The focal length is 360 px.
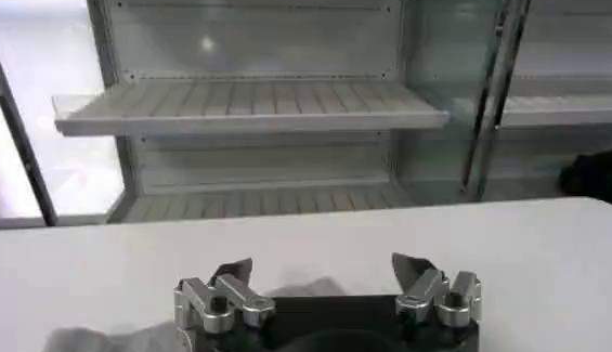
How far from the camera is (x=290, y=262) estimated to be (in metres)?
0.276

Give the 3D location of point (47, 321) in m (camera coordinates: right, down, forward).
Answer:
(-0.163, 0.091, 0.224)

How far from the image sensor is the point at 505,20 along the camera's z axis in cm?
70.2

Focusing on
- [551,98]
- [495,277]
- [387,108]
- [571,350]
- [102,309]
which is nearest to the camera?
[571,350]

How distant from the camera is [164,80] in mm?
1123

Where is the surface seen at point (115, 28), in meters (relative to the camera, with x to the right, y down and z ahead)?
(-0.557, -0.430, 1.075)

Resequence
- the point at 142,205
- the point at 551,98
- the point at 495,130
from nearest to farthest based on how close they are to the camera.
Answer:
the point at 495,130 < the point at 551,98 < the point at 142,205

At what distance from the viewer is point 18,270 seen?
0.267 m

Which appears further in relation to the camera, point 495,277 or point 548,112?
point 548,112

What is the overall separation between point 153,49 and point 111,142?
0.335 metres

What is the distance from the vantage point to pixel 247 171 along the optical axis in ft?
4.168

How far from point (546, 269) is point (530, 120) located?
2.576 ft

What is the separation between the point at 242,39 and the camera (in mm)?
1117

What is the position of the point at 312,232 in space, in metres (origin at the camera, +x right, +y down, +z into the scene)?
(0.006, 0.049, 0.313)

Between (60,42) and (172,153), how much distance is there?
0.531 metres

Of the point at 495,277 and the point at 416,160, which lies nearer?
the point at 495,277

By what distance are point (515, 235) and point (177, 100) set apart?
856mm

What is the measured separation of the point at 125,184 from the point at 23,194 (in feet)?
2.125

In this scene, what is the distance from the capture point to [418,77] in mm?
1112

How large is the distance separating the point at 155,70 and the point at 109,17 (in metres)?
0.180

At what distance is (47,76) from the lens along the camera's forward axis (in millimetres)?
1293

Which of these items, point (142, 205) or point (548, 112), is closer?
point (548, 112)

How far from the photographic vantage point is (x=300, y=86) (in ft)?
3.566
